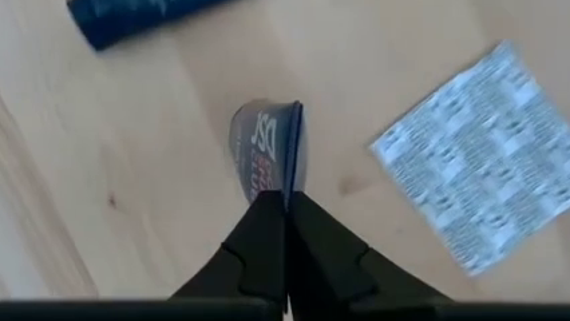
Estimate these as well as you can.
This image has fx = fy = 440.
The width of the packet is 0.082 m.
The packet is at a depth of 0.217 m.
